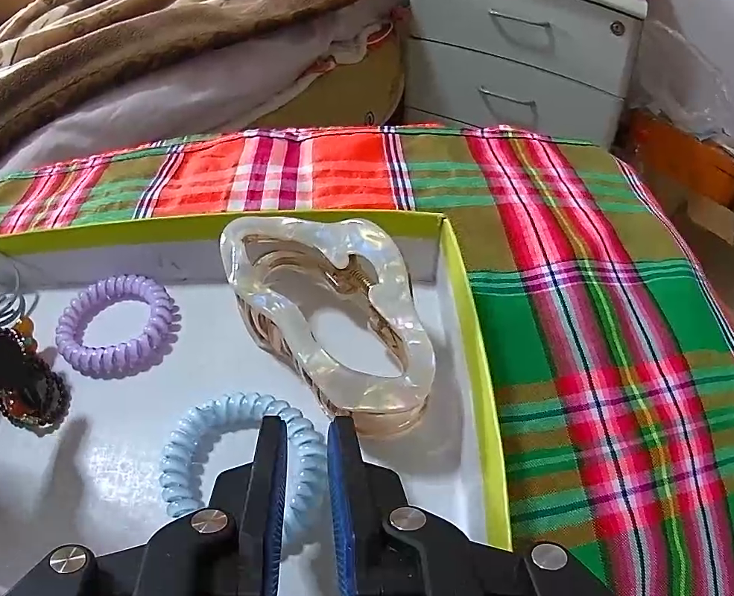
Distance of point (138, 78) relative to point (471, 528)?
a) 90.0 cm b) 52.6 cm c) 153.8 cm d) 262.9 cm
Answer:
b) 52.6 cm
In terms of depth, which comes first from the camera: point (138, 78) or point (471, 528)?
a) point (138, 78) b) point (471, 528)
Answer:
b) point (471, 528)
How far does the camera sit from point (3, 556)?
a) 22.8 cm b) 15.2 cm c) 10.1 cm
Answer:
c) 10.1 cm
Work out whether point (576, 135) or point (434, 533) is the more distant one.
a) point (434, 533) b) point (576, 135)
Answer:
b) point (576, 135)
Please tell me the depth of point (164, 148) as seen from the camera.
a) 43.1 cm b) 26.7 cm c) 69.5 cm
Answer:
b) 26.7 cm
